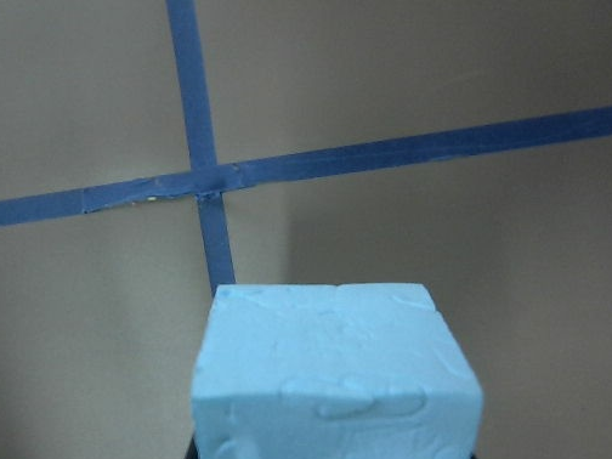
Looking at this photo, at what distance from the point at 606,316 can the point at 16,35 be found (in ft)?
0.777

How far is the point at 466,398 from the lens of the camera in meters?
0.117

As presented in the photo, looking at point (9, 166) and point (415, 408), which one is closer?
point (415, 408)

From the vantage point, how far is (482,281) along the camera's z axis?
206mm

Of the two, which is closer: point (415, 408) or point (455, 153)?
point (415, 408)

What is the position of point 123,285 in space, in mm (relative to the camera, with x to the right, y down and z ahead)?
(-71, 22, 215)

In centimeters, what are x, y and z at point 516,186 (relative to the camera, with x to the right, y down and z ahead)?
(7.3, -1.5, 20.1)

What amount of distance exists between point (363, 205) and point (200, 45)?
8.2cm

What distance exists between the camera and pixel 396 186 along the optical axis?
20.4 centimetres

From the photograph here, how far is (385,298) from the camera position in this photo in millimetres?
159

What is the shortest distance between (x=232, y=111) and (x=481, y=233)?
0.325ft

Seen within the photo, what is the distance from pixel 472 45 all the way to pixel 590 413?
13.9 centimetres

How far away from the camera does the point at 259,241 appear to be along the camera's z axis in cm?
20.9

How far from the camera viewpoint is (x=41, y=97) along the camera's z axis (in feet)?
0.679

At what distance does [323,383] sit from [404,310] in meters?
0.043

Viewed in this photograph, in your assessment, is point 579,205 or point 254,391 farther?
point 579,205

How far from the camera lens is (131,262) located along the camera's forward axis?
0.213 metres

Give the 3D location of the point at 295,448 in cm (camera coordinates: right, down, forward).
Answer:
(-0.2, 4.7, 11.9)

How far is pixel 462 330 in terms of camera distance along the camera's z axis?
0.209 m

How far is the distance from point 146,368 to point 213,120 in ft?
0.327

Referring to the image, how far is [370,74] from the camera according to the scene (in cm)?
19.9
